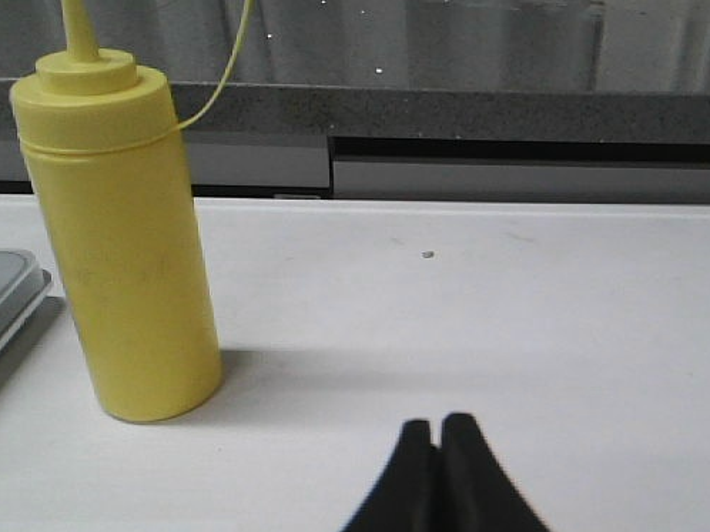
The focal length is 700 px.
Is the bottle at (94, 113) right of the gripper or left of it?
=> Left.
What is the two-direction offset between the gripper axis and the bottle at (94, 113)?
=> Left: 0.136 m, up: 0.035 m.
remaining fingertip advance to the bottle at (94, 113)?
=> 0.177 m.
